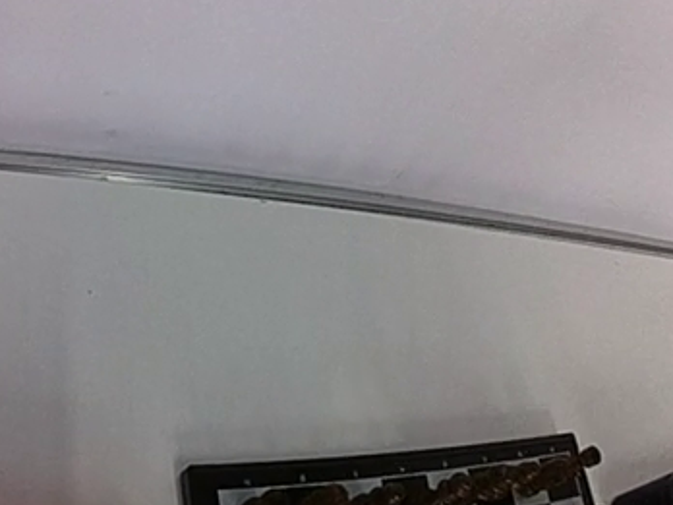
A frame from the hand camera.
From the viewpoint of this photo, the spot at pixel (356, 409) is 394 millimeters away.
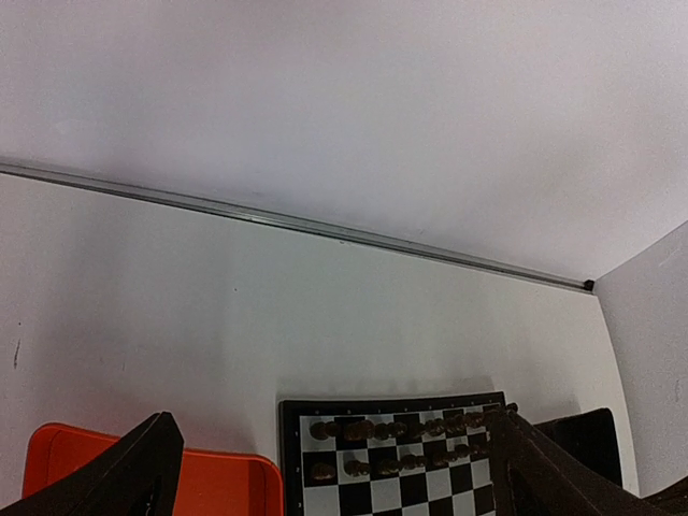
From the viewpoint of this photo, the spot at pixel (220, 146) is 345 millimeters away.
